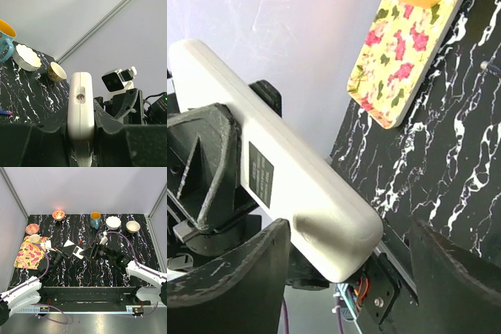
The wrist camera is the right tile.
The side-to-side move that centers the gripper on the dark battery at pixel <500, 72> is 16.3 centimeters to the right.
Ignoring sideways offset, the dark battery at pixel <500, 72> is ahead of the fingertips along the gripper's pointing direction by 24.7 centimeters.
The along-axis distance from the fingertips to the remote at pixel <280, 177> works out to 1.2 centimeters.
The left/right displacement of the remote at pixel <280, 177> relative to the tool tip is 3.0 centimeters to the left.
